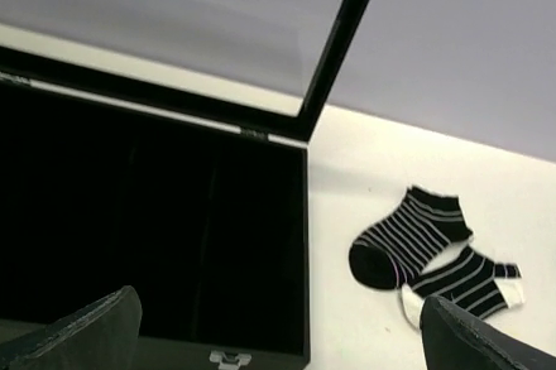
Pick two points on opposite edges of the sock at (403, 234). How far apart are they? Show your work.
Actual size ≈ 7.5 cm
Edges: (389, 215), (425, 264)
Size in the image = √((425 - 389)² + (264 - 215)²) = 61 px
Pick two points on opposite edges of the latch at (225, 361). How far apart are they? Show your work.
Actual size ≈ 3.1 cm
Edges: (209, 360), (248, 364)
Size in the image = √((248 - 209)² + (364 - 360)²) = 39 px
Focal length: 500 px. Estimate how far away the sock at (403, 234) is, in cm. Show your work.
Depth = focal length · actual size / size in the image = 500 · 7.5 / 61 = 61.5 cm
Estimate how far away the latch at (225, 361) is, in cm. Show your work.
Depth = focal length · actual size / size in the image = 500 · 3.1 / 39 = 39.7 cm
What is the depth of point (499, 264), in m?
0.619
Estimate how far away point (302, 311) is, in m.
0.425
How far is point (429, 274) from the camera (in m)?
0.575
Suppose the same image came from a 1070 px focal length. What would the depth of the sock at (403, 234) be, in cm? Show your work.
Depth = focal length · actual size / size in the image = 1070 · 7.5 / 61 = 131.6 cm
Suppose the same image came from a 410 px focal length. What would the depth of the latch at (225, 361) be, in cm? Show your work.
Depth = focal length · actual size / size in the image = 410 · 3.1 / 39 = 32.6 cm
